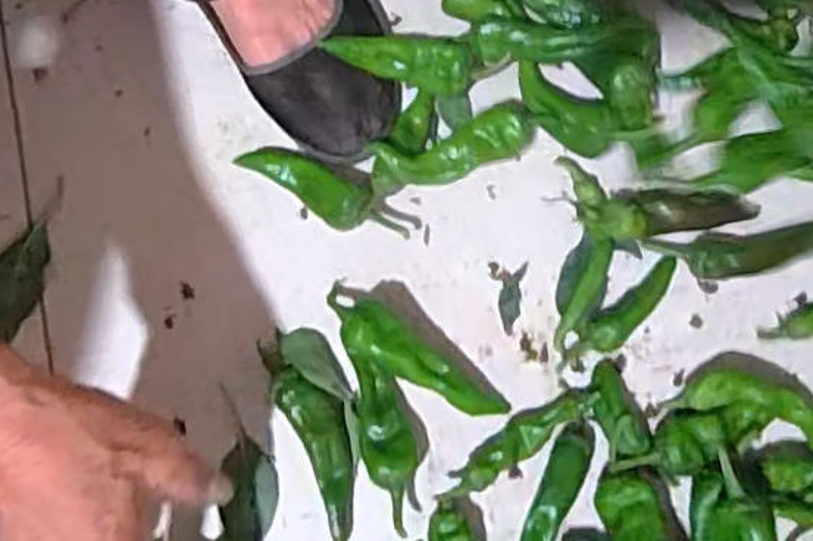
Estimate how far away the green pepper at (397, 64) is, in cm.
50.4
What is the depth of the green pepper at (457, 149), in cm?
50.2
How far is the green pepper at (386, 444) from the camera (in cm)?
45.3
